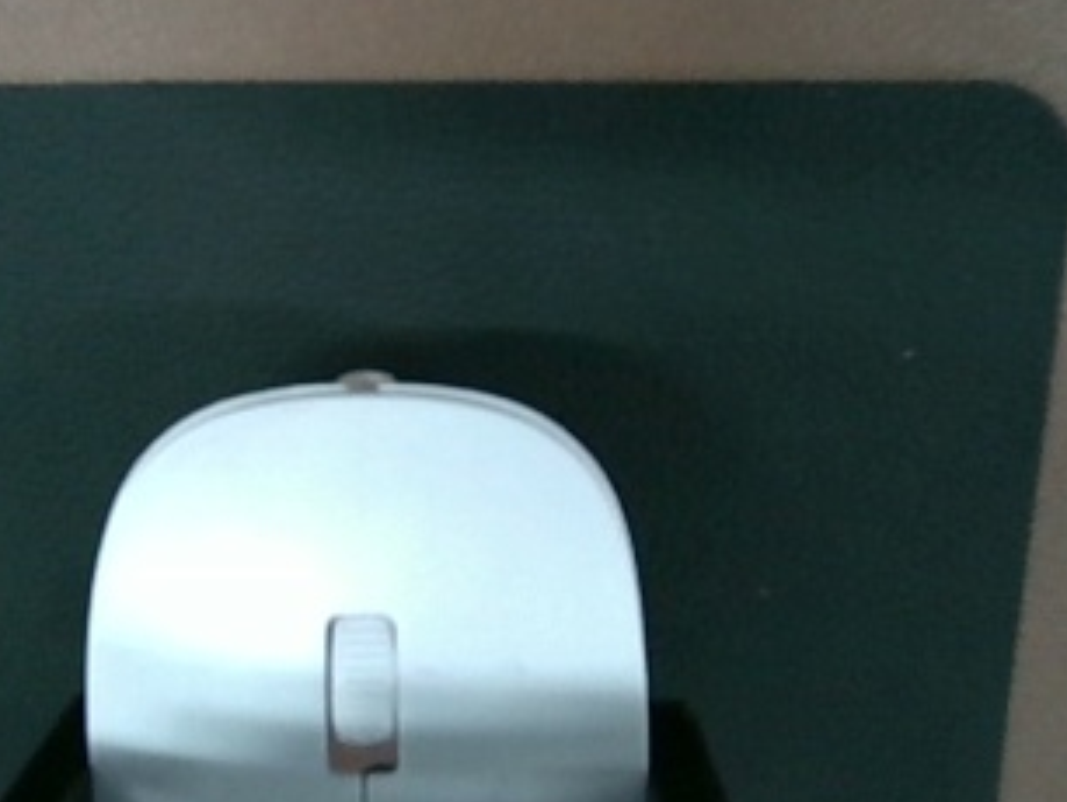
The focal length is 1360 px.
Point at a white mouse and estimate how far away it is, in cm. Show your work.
Pixel: (364, 688)
Edge pixels: (88, 749), (646, 749)
Apparent span = 646 − 88 = 558 px
Actual span ≈ 5.8 cm
Distance = focal length × actual span ÷ apparent span = 1360 × 5.8 ÷ 558 = 14.1 cm
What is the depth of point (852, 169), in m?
0.161
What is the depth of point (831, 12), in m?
0.156
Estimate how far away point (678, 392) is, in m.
0.169
